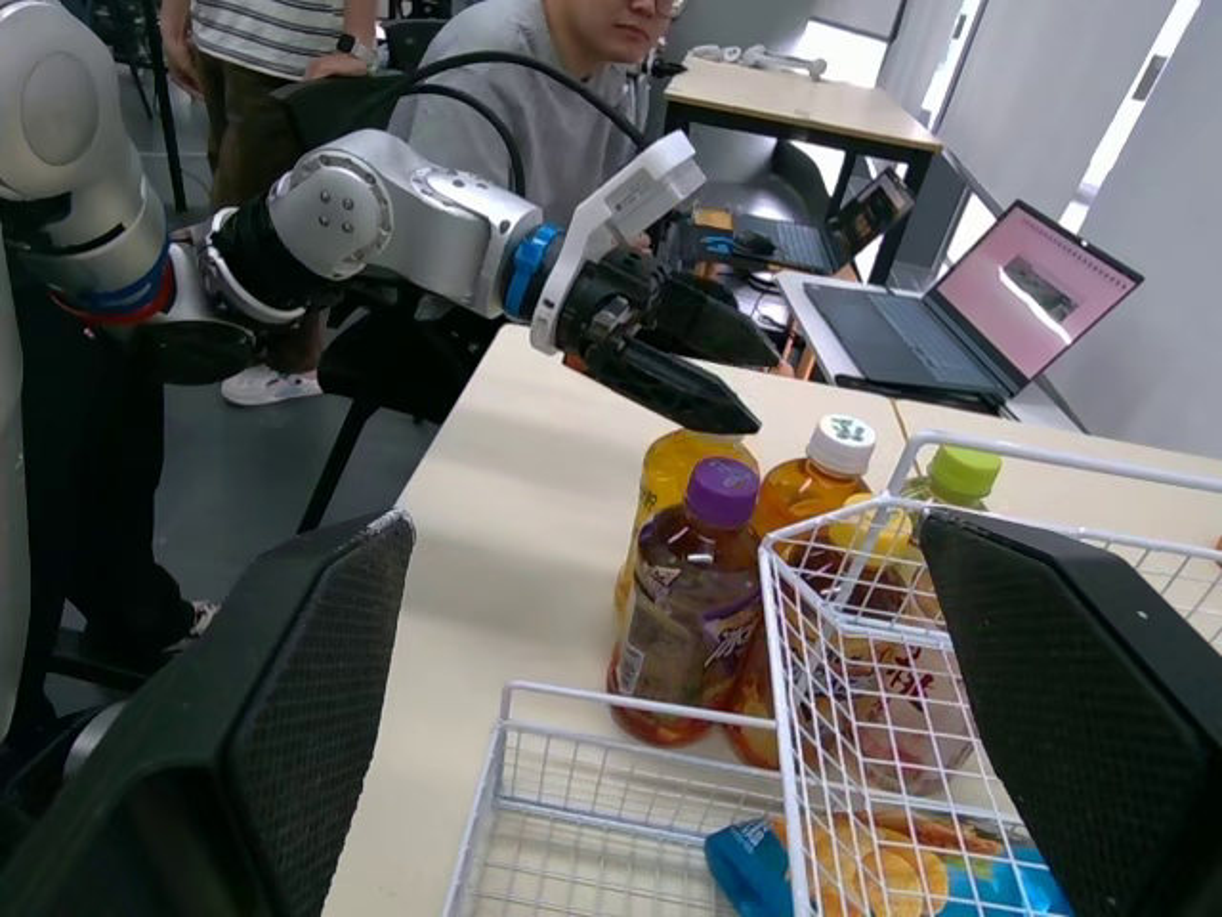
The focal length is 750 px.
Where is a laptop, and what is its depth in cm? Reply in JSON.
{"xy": [1033, 287], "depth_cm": 101.6}
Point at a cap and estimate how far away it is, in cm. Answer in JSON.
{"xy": [722, 488], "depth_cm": 29.9}
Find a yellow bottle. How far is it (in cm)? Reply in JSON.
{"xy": [676, 453], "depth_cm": 35.4}
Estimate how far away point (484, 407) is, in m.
0.593
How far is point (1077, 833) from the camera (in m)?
0.071
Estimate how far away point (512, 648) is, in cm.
40.2
